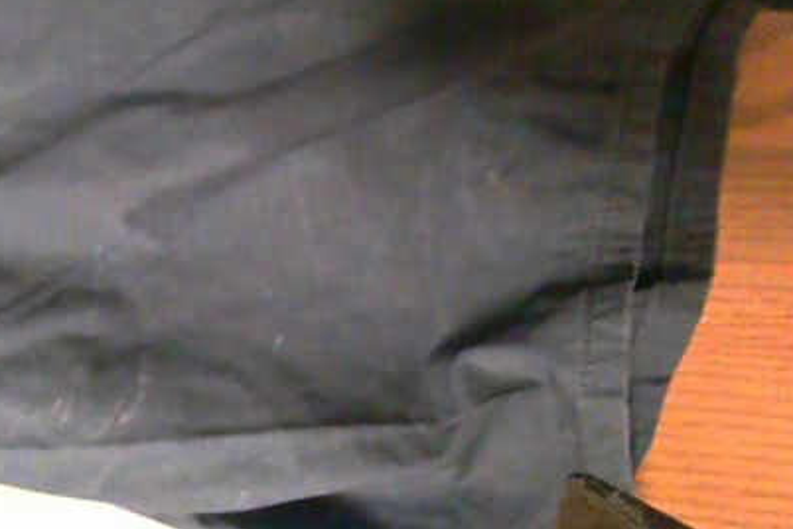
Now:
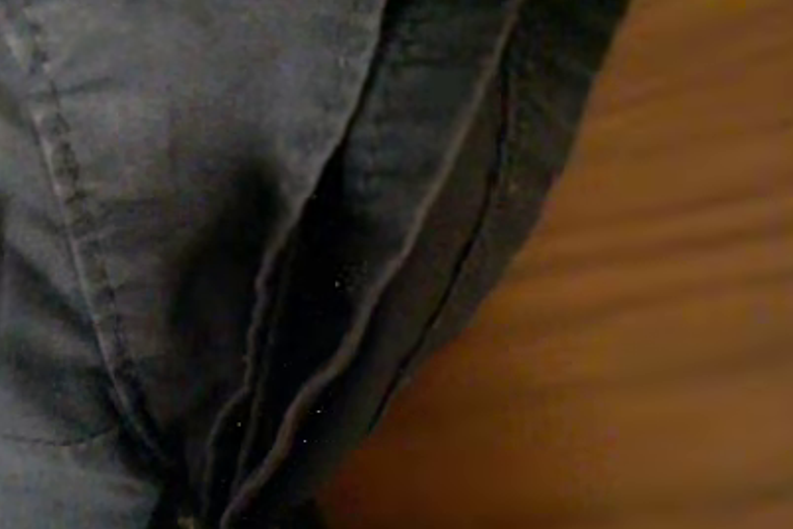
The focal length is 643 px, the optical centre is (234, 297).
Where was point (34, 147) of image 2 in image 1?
out of view
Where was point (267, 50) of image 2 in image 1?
out of view
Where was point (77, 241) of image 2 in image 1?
out of view
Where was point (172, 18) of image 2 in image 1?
out of view
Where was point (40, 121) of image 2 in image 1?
out of view
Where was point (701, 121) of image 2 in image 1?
out of view
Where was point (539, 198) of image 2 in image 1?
out of view
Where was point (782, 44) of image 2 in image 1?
out of view
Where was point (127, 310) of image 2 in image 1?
out of view
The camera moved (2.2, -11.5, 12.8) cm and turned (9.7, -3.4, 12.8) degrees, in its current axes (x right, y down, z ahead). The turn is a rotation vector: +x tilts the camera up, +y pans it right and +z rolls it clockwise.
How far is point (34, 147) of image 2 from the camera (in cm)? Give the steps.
Match in image 1: out of view, so can't triangulate
Estimated depth: about 11.6 cm
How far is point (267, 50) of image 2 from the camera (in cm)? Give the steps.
Match in image 1: out of view, so can't triangulate
Estimated depth: about 10.5 cm
